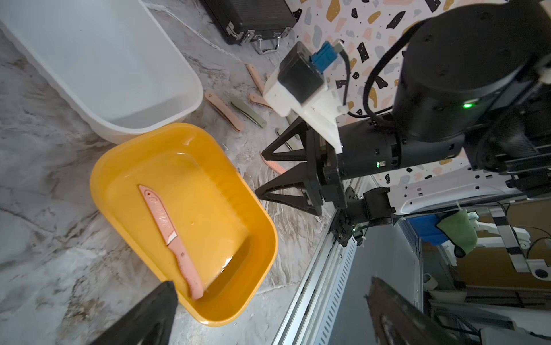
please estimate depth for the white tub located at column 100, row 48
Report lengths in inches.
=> 11.4in
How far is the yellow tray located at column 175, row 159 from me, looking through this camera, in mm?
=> 311mm
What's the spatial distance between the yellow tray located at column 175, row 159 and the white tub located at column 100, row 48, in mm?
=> 186mm
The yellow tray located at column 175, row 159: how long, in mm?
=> 240mm
